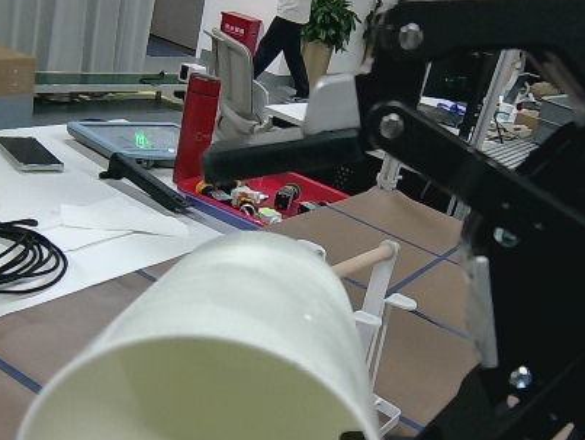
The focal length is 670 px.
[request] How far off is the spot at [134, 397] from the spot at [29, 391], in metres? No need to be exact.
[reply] 0.49 metres
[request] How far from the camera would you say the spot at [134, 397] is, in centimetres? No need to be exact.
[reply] 17 centimetres
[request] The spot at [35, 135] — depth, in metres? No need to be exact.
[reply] 1.45 metres
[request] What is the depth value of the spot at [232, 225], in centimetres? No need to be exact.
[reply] 123 centimetres
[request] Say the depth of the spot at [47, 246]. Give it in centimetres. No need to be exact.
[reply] 101 centimetres
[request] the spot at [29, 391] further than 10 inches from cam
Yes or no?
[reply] Yes
